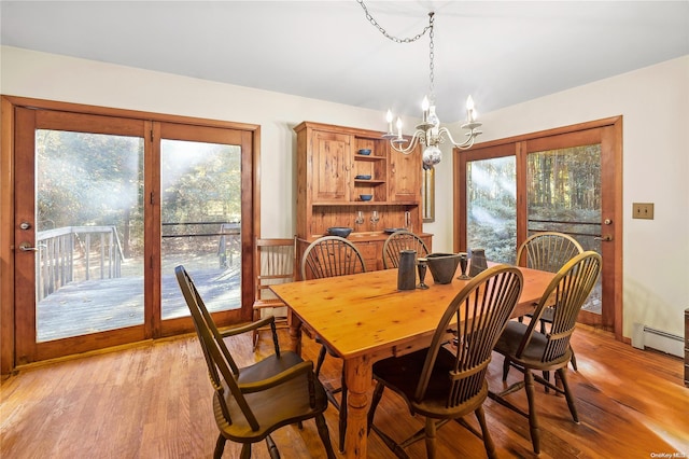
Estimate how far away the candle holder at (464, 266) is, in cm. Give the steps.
Endpoints: (463, 252), (463, 279)
Actual span ≈ 18.5 cm
Apparent span = 279 - 252 = 27 px
Focal length ≈ 320 px
Depth = focal length * actual span / apparent span = 320 * 18.5 / 27 = 219.3 cm
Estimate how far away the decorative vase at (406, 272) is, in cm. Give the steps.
Endpoints: (407, 249), (406, 290)
Actual span ≈ 24.1 cm
Apparent span = sqrt((407 - 406)^2 + (290 - 249)^2) = 41 px
Depth = focal length * actual span / apparent span = 320 * 24.1 / 41 = 188.1 cm
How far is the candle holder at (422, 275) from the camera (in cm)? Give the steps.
Endpoints: (421, 258), (423, 289)
Actual span ≈ 18.7 cm
Apparent span = sqrt((423 - 421)^2 + (289 - 258)^2) = 31 px
Depth = focal length * actual span / apparent span = 320 * 18.7 / 31 = 193.0 cm
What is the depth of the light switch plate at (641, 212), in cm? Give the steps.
Endpoints: (632, 211), (654, 211)
Actual span ≈ 19.5 cm
Apparent span = 654 - 632 = 22 px
Depth = focal length * actual span / apparent span = 320 * 19.5 / 22 = 283.6 cm
